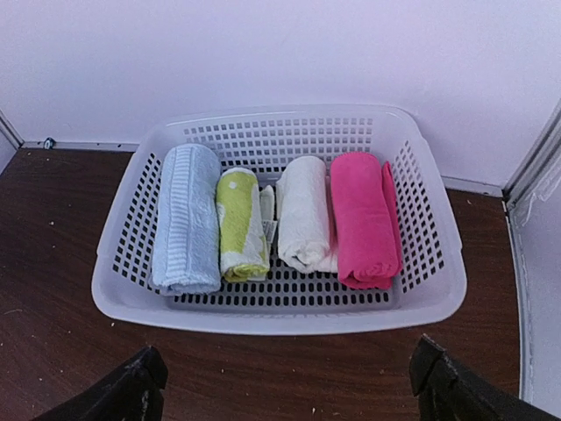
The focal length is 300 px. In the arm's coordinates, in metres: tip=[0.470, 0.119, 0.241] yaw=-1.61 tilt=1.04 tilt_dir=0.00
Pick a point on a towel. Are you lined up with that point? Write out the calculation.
Towel: at (186, 245)
Where the gripper would land if lowered straight down: (304, 386)
Error right in the picture ≈ -0.111 m
Error up in the picture ≈ 0.130 m
Picture right, in the arm's axes = (cos(yaw), sin(yaw)) = (cos(-1.61), sin(-1.61)) = (-0.039, -0.999)
Picture up, in the arm's axes = (-sin(yaw), cos(yaw)) = (0.999, -0.039)
Move = error right × picture right + error up × picture up = -0.111 × (-0.039, -0.999) + 0.130 × (0.999, -0.039) = (0.134, 0.106) m
Goal = tip + move = (0.470, 0.119) + (0.134, 0.106) = (0.604, 0.225) m
Length of the move = √(0.134² + 0.106²) = 0.171 m
Lined up (within 0.02 m)? 0.171 ≥ 0.02, so no
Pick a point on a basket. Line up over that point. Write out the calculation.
Basket: at (259, 139)
Where the gripper would land if lowered straight down: (304, 386)
Error right in the picture ≈ -0.044 m
Error up in the picture ≈ 0.287 m
Picture right, in the arm's axes = (cos(yaw), sin(yaw)) = (cos(-1.61), sin(-1.61)) = (-0.039, -0.999)
Picture up, in the arm's axes = (-sin(yaw), cos(yaw)) = (0.999, -0.039)
Move = error right × picture right + error up × picture up = -0.044 × (-0.039, -0.999) + 0.287 × (0.999, -0.039) = (0.288, 0.033) m
Goal = tip + move = (0.470, 0.119) + (0.288, 0.033) = (0.758, 0.152) m
Length of the move = √(0.288² + 0.033²) = 0.290 m
Lined up to begin with (within 0.02 m)? 0.290 ≥ 0.02, so no
